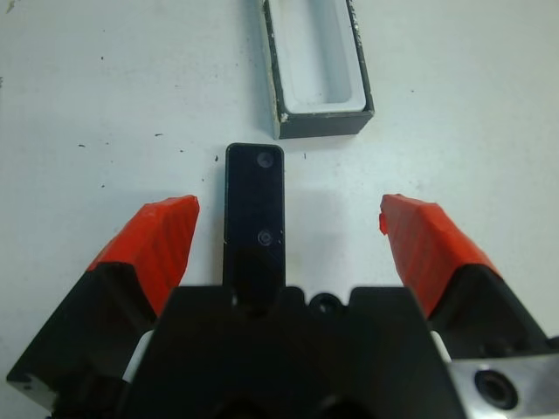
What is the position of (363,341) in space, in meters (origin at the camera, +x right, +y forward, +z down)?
(0.015, 0.051, 0.023)

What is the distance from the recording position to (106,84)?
0.131m

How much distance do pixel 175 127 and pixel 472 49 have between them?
0.198 meters

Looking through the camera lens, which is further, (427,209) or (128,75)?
(128,75)

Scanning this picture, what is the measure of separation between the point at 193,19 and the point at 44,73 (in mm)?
81

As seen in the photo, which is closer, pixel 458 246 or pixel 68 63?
pixel 458 246

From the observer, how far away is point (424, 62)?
6.46 inches

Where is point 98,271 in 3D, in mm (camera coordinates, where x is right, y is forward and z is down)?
(-51, 69, 12)

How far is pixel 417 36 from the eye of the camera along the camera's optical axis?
0.166 m

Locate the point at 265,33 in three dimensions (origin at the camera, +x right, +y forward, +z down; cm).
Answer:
(-1.2, 13.3, -9.9)

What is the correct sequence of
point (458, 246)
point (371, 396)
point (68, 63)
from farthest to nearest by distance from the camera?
point (68, 63), point (458, 246), point (371, 396)

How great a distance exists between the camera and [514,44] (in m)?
0.180

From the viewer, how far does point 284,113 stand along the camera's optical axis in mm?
123

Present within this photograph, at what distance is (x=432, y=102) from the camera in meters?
0.161

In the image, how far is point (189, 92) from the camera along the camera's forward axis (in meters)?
0.137

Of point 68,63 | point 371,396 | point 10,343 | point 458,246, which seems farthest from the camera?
point 68,63

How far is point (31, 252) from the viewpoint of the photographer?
0.115 metres

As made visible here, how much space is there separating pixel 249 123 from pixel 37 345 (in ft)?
0.403

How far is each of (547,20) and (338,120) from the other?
21.7 centimetres

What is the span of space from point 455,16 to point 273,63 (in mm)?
146

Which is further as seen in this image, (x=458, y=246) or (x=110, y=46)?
(x=110, y=46)

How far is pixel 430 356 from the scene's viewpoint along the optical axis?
0.048 meters

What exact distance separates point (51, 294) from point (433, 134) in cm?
21.7
